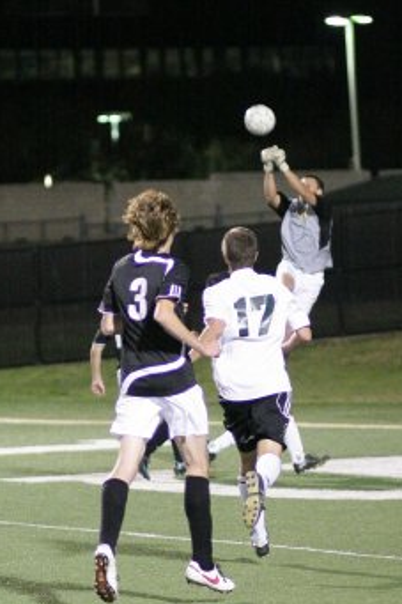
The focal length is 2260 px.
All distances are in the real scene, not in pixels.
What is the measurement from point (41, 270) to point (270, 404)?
93.9 ft

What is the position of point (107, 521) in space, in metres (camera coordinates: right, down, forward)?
(-0.46, 1.09, 11.19)

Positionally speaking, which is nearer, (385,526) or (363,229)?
(385,526)

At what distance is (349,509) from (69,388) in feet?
65.6

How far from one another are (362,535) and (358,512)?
1.35 metres

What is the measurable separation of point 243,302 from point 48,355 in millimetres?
27125

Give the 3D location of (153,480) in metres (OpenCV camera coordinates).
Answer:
(-0.39, 1.47, 18.59)

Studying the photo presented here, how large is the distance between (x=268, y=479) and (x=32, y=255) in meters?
29.5

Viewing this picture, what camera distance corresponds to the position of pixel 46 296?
138ft

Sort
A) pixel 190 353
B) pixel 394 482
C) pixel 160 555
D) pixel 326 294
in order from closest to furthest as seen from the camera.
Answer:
1. pixel 190 353
2. pixel 160 555
3. pixel 394 482
4. pixel 326 294

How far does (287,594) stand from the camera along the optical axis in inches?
476

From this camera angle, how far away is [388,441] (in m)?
22.6

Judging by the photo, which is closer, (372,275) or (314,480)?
(314,480)

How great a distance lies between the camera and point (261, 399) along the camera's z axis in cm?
1304

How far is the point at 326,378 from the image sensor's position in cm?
3491

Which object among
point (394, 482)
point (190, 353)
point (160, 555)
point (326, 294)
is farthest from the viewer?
point (326, 294)

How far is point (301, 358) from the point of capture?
36877mm

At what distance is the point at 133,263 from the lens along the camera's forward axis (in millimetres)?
11464

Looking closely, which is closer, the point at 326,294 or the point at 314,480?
the point at 314,480

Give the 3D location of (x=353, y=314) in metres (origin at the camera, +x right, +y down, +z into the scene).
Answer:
(2.59, 0.21, 38.52)

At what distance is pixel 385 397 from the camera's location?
103 ft

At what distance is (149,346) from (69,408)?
20.0 m

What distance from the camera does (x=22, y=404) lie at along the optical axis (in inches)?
1281
